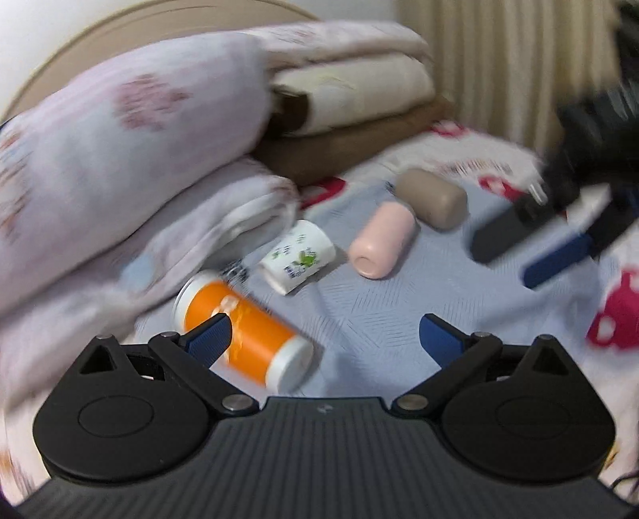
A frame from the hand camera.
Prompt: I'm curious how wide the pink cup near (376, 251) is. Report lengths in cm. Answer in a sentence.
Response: The physical width of the pink cup near (376, 251) comes out to 6 cm.

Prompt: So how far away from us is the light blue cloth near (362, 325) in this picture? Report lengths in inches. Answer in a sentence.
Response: The depth of the light blue cloth near (362, 325) is 13 in.

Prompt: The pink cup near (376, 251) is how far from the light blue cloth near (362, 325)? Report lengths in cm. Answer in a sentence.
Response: The pink cup near (376, 251) lies at a distance from the light blue cloth near (362, 325) of about 9 cm.

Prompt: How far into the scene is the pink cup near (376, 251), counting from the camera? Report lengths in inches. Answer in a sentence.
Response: From the lens, the pink cup near (376, 251) is about 14 in away.

